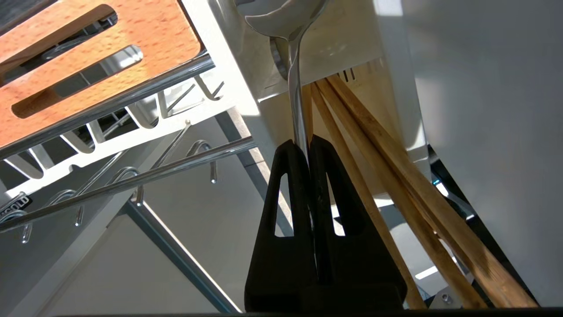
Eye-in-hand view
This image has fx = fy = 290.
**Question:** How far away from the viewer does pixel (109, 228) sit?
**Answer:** Around 38.7 centimetres

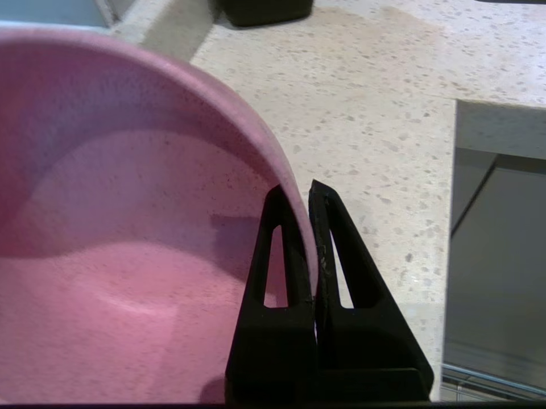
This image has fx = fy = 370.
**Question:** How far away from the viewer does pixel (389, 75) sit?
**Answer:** Around 22.2 centimetres

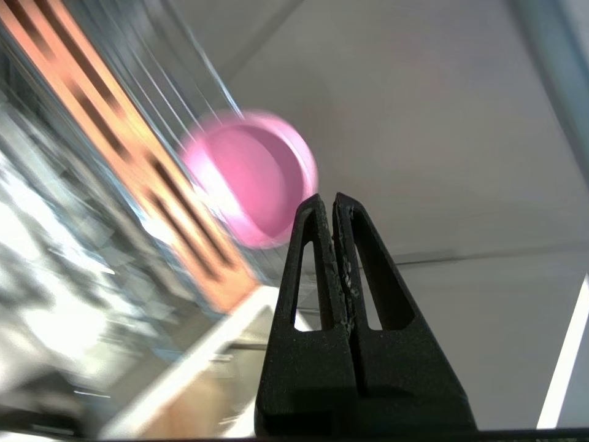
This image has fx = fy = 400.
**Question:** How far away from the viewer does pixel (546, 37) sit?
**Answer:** Around 24.8 centimetres

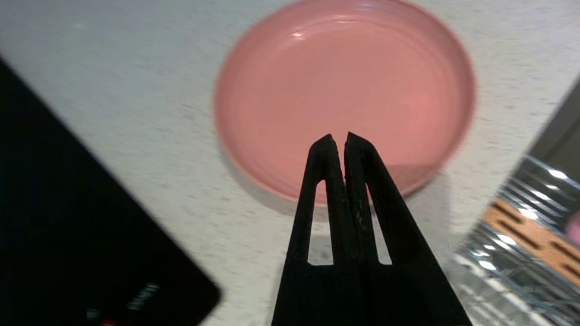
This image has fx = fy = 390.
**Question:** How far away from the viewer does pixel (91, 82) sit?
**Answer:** Around 37.1 centimetres

